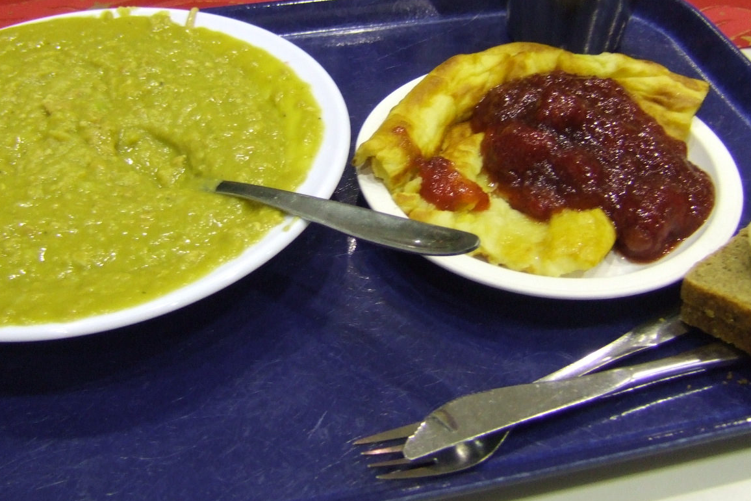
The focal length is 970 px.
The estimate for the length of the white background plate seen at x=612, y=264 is 15.8 cm.
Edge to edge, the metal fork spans 2.5 cm.
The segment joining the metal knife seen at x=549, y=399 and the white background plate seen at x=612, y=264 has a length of 8.6 cm.
